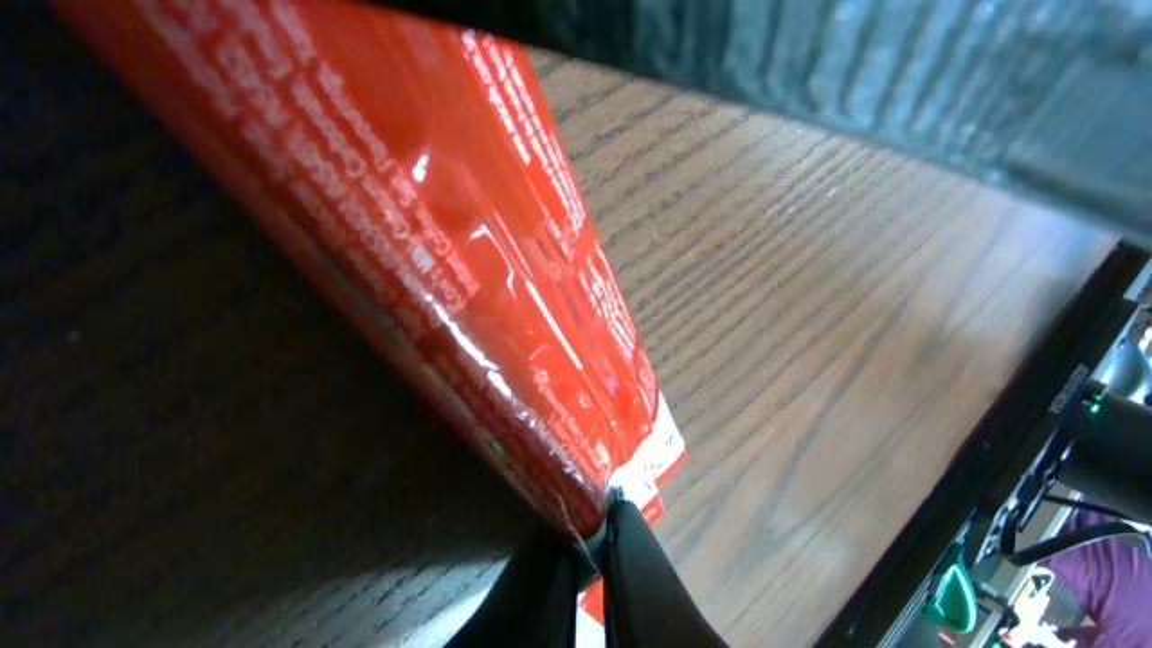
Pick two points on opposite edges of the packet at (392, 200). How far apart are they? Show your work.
Physical size ≈ 2.9 cm
Opposite edges: (311, 277), (531, 70)
Size in the image = √((531 - 311)² + (277 - 70)²) = 302 px
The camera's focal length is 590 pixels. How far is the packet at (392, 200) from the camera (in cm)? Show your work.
Distance from the camera = focal length × physical size / size in the image = 590 × 2.9 / 302 = 5.7 cm
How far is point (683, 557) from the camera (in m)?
0.14
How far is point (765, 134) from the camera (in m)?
0.09
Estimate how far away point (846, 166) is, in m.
0.11
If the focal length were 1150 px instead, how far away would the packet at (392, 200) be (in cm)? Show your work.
Distance from the camera = focal length × physical size / size in the image = 1150 × 2.9 / 302 = 11.0 cm
